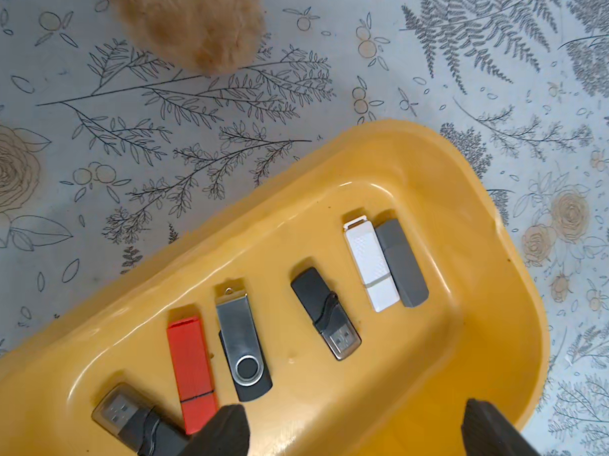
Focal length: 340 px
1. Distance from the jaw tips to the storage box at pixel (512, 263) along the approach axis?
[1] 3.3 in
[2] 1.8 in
[1]
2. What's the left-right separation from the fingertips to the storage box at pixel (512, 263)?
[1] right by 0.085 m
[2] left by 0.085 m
[1]
